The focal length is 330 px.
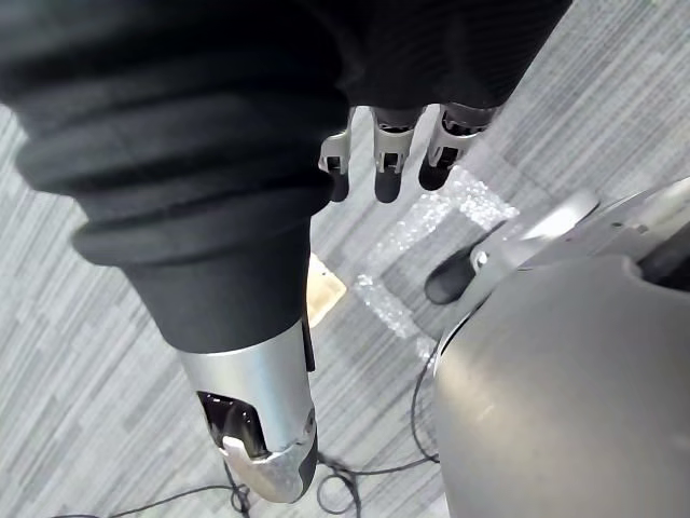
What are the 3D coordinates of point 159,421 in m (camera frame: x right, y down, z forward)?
(-0.410, 0.350, 0.767)

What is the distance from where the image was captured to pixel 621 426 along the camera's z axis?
7.7cm

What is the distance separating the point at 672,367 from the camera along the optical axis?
0.106 meters

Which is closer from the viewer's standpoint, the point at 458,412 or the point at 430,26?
the point at 430,26

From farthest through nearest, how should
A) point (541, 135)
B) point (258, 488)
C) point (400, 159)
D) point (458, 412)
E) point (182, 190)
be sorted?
1. point (541, 135)
2. point (400, 159)
3. point (458, 412)
4. point (258, 488)
5. point (182, 190)

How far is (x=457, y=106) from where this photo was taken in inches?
4.38

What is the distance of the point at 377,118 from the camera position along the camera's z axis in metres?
0.126

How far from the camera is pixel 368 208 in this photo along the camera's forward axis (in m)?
0.609

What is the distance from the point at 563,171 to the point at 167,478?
39.98 inches

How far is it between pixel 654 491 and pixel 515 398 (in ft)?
0.119

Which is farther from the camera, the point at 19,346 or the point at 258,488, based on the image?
the point at 19,346

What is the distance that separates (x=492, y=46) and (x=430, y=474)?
65.2 centimetres

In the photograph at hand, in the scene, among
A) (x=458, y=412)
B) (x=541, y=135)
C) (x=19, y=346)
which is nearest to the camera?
(x=458, y=412)

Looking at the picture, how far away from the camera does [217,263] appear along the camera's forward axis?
0.053 metres

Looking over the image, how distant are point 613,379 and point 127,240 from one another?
152mm

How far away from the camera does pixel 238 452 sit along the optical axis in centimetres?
7.5

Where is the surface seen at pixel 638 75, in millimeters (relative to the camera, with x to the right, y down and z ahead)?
(464, -300, 485)

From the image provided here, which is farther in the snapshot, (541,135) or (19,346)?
(19,346)

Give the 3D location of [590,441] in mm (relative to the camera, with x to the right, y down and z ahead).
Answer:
(63, 42, 79)

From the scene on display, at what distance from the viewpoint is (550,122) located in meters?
0.525

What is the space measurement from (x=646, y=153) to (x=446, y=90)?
60.9cm

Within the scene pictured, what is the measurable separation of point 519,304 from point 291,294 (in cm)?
10.2

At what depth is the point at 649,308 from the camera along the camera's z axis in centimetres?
12.5
